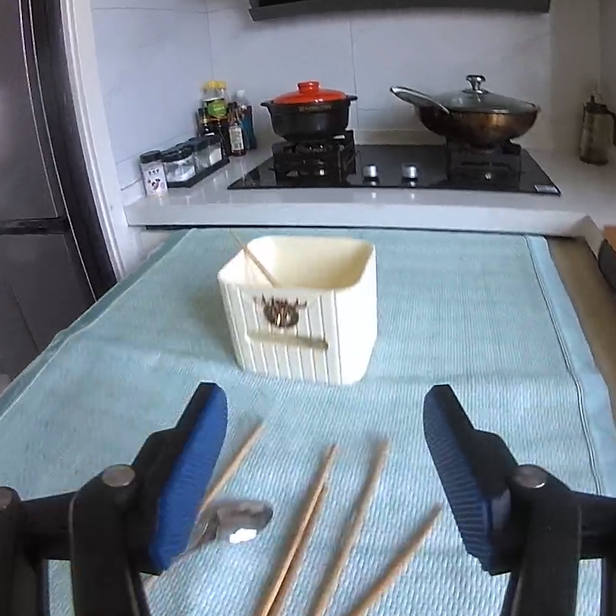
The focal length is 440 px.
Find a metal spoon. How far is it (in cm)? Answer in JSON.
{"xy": [234, 518], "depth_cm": 33.7}
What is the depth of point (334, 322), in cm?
44.6
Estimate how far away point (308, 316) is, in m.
0.450
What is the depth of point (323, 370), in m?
0.484
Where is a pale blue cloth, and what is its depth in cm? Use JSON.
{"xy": [471, 296], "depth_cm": 63.2}
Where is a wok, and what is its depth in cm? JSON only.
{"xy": [479, 114], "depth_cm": 86.4}
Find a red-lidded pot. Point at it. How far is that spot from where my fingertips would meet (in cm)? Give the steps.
Where the fingertips would meet: pixel (326, 395), depth ≈ 12.9 cm
Red-lidded pot: pixel (309, 112), depth ≈ 102.3 cm
Ahead = object depth − fingertip depth = 102.3 − 12.9 = 89.4 cm
Right of the fingertips ≈ -3.6 cm
Down from the fingertips ≈ -43.9 cm
Distance = √(ahead² + right² + down²) = √(89.4² + (-3.6)² + (-43.9)²) = 99.7 cm
